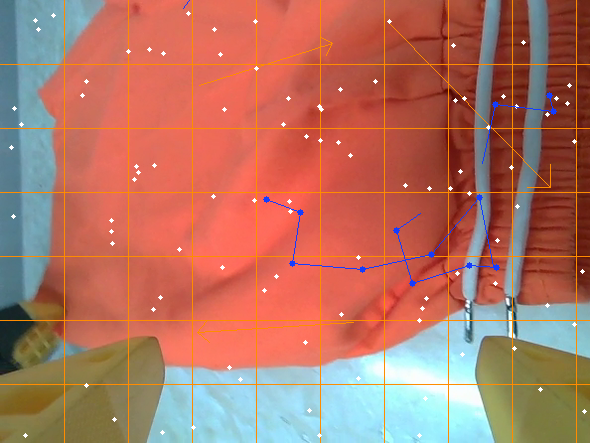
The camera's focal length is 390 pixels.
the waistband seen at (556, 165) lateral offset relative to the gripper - right by 7.6 cm
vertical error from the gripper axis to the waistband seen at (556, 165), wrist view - up by 3.1 cm
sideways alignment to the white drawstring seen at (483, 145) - right by 5.5 cm
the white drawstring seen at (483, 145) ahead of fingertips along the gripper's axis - 5.8 cm
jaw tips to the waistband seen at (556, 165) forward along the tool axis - 4.9 cm
